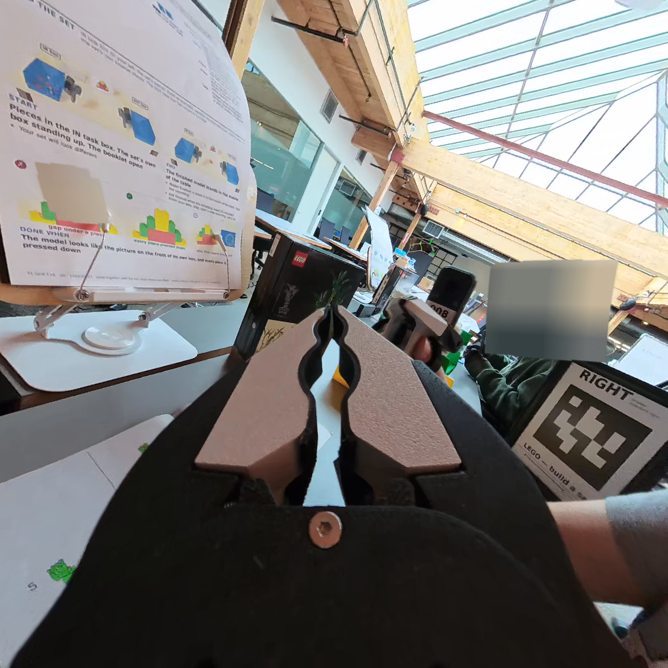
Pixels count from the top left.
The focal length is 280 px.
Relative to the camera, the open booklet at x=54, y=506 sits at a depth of 243 millimeters.
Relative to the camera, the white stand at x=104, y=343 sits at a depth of 417 millimeters.
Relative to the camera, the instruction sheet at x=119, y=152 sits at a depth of 298 millimeters.
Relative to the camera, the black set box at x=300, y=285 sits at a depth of 504 millimeters.
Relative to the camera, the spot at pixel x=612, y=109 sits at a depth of 4779 millimeters.
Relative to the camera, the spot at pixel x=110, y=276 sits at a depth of 310 millimeters.
